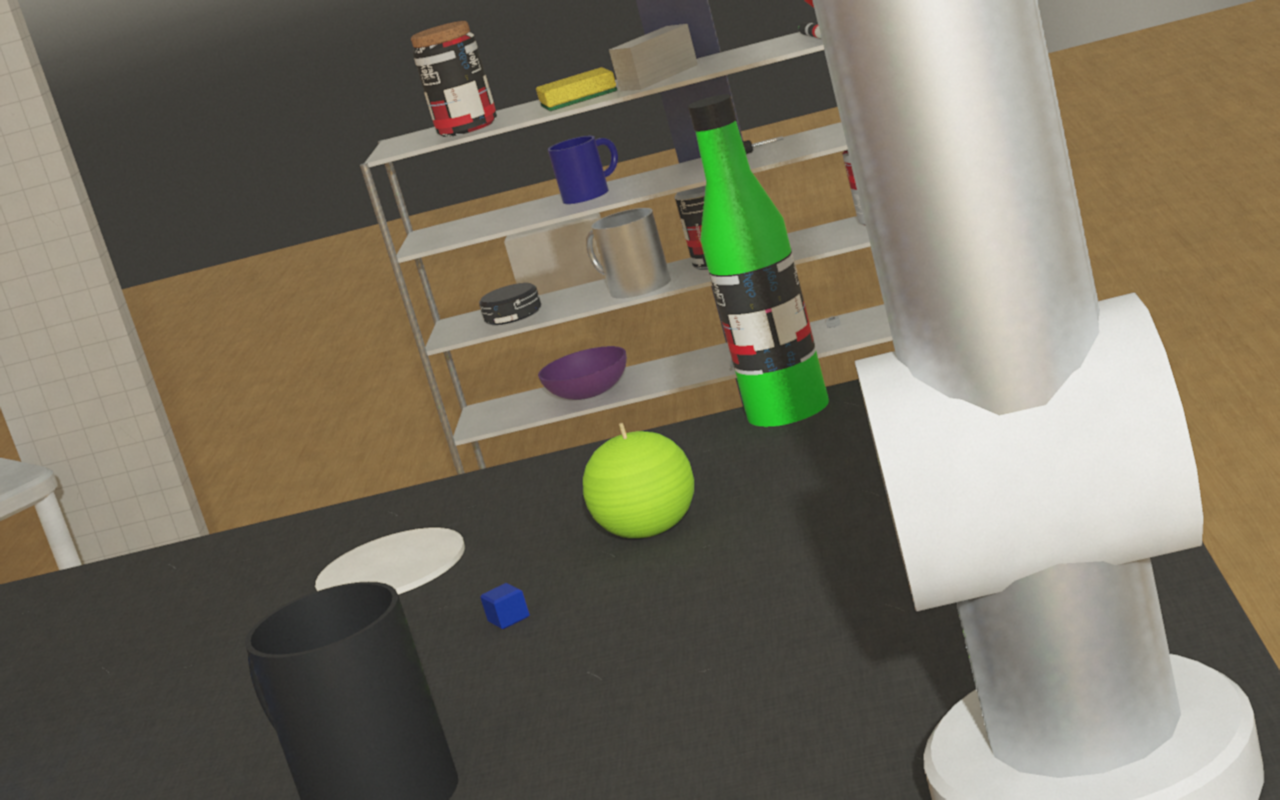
What's the distance to the block at (x=504, y=606) from the camera position in metres? Roughly is fine. Format: JSON
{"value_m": 1.2}

Estimate the camera's range to the bottle at (x=754, y=278). Report lengths in metres. Roughly is fine. Format: JSON
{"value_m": 1.4}

the coaster at (x=397, y=560) or the spot at (x=540, y=719) nearer to camera
Format: JSON
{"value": "spot at (x=540, y=719)"}

Tell me if the mug at (x=350, y=697) is nearer to the camera than 2.3 m. Format: JSON
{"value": true}

Is the spot at (x=658, y=401) out past 5 m from the camera? Format: JSON
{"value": false}

What's nearer the camera in this picture, the spot at (x=22, y=195) or the spot at (x=1182, y=678)? Format: JSON
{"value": "spot at (x=1182, y=678)"}

